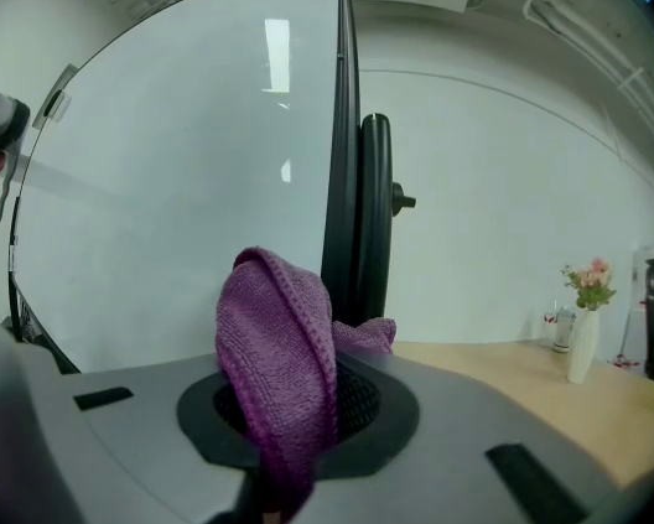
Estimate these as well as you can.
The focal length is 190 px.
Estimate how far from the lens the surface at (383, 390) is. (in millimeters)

~69 millimeters

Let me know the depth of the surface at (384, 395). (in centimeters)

~7 centimeters

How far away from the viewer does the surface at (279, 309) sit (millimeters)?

~78 millimeters

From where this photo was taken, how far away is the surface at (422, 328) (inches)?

~29 inches

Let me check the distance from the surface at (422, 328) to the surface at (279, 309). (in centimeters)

~82 centimeters

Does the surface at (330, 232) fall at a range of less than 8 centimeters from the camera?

No

